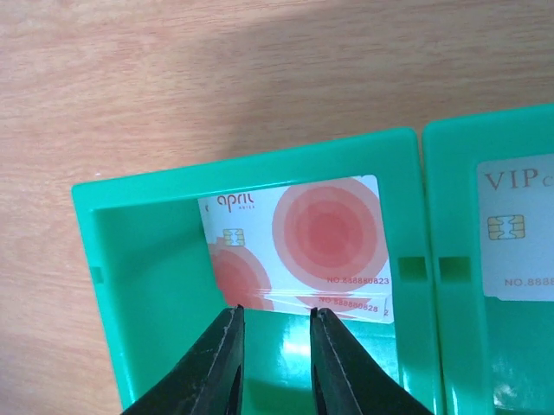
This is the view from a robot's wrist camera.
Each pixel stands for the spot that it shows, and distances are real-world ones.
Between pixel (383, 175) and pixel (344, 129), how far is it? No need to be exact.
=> They're about 3 inches apart.
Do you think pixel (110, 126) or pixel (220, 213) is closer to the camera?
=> Pixel (220, 213) is closest.
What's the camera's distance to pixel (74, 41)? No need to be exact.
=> The depth is 8 inches.
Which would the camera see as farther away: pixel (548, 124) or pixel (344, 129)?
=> That would be pixel (344, 129).
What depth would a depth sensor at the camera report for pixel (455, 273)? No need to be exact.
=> 3 inches.
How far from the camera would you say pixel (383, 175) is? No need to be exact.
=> About 3 inches.
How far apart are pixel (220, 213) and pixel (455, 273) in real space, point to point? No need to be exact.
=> About 5 inches, straight-line.
